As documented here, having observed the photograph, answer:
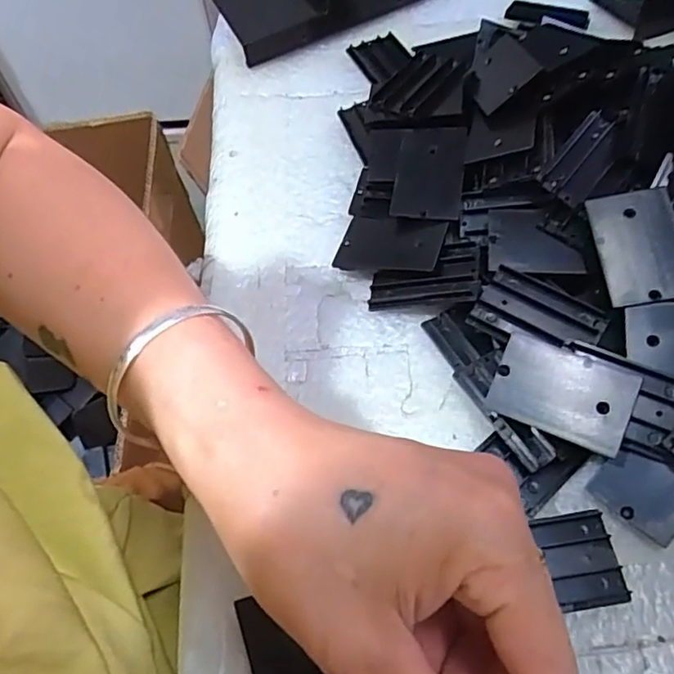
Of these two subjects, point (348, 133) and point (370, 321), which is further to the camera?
point (348, 133)

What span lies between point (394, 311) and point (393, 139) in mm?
108

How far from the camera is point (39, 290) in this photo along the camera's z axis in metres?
0.23

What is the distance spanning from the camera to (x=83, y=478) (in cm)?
28.0

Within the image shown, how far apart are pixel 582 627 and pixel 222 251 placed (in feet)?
0.82

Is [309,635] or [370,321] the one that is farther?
[370,321]

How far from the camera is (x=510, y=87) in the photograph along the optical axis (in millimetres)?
329

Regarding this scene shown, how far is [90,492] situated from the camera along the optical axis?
279 millimetres

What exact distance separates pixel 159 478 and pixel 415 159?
28.7 centimetres

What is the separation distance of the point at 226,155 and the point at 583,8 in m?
0.27

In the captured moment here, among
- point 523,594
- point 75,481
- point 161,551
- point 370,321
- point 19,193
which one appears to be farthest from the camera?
point 161,551

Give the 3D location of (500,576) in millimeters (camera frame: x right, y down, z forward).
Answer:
(39, 57, 146)

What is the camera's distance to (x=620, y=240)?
0.28 metres

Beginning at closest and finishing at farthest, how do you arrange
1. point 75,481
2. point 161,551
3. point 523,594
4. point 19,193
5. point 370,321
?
point 523,594
point 19,193
point 75,481
point 370,321
point 161,551

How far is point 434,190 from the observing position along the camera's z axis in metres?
0.32

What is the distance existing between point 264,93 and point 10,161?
0.20 meters

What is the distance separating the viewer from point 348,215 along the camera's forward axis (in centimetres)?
34.3

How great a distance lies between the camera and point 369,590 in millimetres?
152

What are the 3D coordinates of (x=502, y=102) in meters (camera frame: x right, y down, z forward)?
(0.090, -0.127, 0.331)

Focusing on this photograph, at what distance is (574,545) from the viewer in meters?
0.24

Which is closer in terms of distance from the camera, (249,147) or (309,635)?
(309,635)

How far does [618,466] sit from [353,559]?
151 mm

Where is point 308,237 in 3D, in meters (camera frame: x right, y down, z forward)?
(-0.016, -0.055, 0.339)
